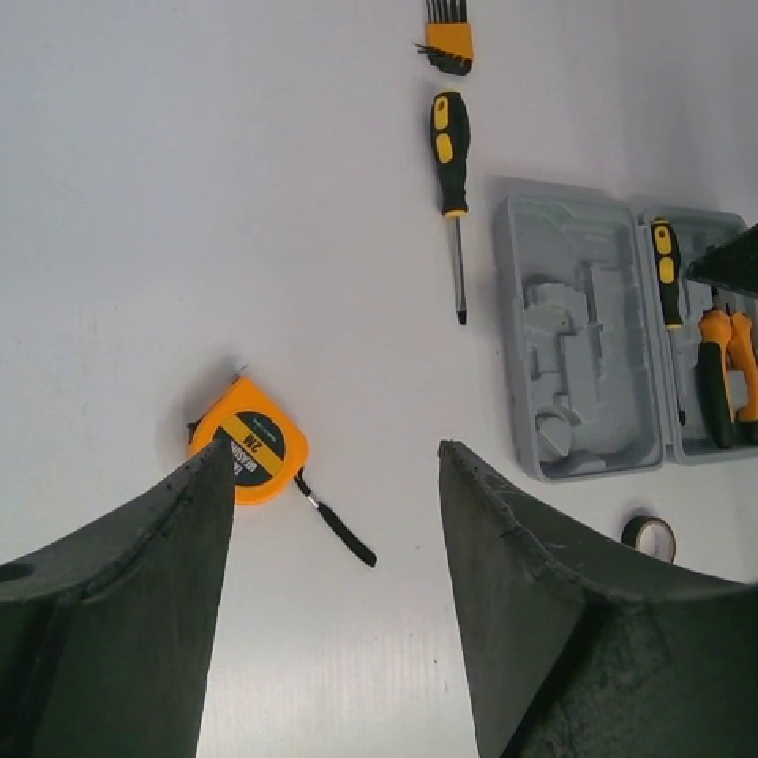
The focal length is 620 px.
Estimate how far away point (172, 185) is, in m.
0.353
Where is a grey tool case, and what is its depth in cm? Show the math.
Position in the image: (600, 371)
Edges: (622, 203), (649, 468)
Size in the image = sqrt((649 - 622)^2 + (468 - 203)^2) = 266 px
True size: about 19.9 cm
Depth = focal length * true size / size in the image = 620 * 19.9 / 266 = 46.4 cm
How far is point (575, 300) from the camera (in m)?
0.438
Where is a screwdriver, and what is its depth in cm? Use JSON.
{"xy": [450, 119], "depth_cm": 40.8}
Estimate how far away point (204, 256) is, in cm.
35.5
